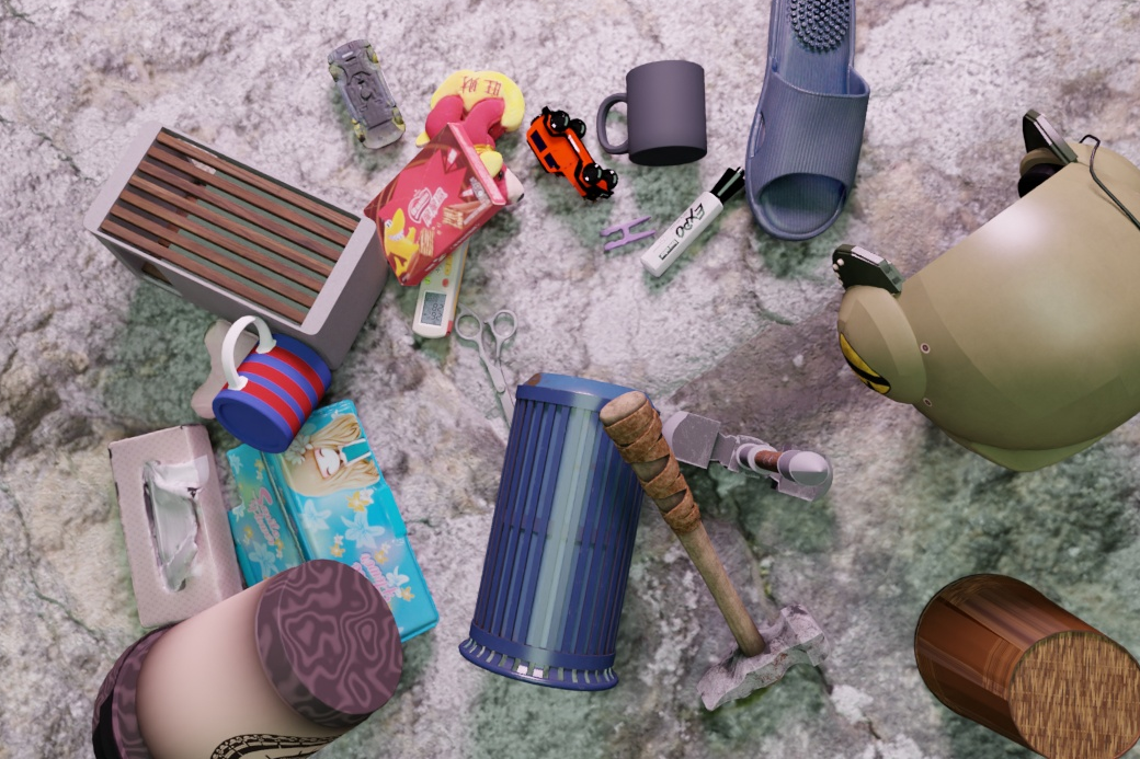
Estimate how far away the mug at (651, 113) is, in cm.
92.5
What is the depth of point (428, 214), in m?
0.91
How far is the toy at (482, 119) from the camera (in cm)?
93.9
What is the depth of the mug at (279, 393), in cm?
86.4
